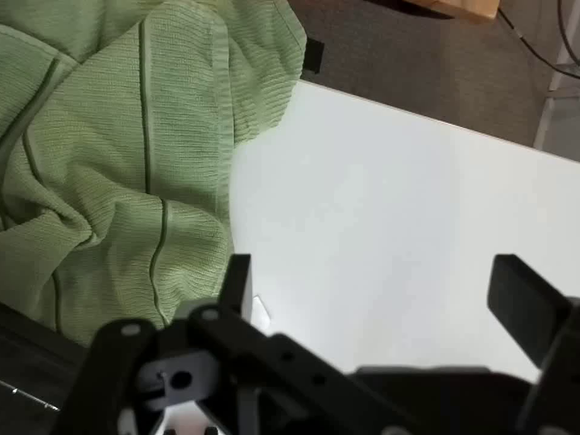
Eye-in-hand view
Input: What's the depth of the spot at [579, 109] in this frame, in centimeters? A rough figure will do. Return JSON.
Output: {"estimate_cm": 130}
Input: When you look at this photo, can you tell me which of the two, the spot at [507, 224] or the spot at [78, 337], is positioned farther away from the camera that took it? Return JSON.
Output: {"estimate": "spot at [507, 224]"}
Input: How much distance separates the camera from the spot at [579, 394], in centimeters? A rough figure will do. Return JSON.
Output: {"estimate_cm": 8}
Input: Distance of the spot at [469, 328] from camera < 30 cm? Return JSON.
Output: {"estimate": false}
